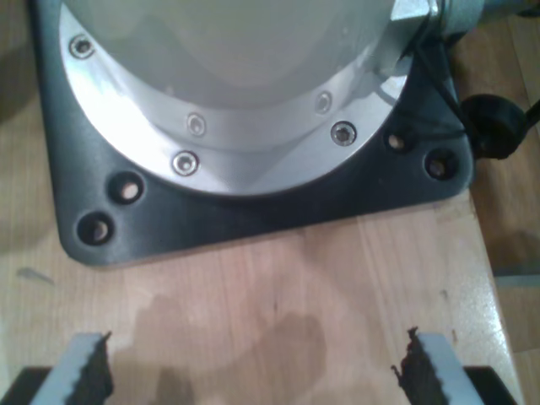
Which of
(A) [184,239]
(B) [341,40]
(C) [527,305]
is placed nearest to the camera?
(B) [341,40]

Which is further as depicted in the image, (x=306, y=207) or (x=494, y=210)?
(x=494, y=210)

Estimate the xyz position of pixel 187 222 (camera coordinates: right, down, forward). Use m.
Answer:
(-0.029, 0.006, 0.179)

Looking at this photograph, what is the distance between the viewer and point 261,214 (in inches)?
7.10

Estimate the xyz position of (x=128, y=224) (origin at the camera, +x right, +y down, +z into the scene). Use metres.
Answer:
(-0.049, 0.006, 0.178)

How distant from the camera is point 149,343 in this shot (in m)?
0.177

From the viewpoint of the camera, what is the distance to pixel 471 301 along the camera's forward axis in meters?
0.183

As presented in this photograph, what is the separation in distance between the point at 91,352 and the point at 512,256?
923mm

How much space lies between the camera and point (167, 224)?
0.586ft

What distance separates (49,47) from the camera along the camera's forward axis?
0.610 ft

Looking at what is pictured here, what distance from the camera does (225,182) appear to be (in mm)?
171

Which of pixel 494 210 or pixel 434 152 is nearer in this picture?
pixel 434 152

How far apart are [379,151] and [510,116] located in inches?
1.88

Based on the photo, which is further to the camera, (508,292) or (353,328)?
(508,292)

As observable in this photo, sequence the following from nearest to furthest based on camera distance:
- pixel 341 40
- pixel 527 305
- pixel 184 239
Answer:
1. pixel 341 40
2. pixel 184 239
3. pixel 527 305

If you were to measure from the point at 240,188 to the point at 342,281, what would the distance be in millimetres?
49

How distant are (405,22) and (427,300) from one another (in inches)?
3.70

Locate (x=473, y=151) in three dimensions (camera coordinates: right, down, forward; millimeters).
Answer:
(73, -20, 188)

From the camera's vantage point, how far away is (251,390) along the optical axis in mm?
176

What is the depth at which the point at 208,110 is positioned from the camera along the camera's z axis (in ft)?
0.481

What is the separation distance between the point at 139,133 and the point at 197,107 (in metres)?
0.035

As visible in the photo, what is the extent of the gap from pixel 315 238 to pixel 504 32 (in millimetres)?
1009

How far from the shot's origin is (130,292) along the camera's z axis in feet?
0.589
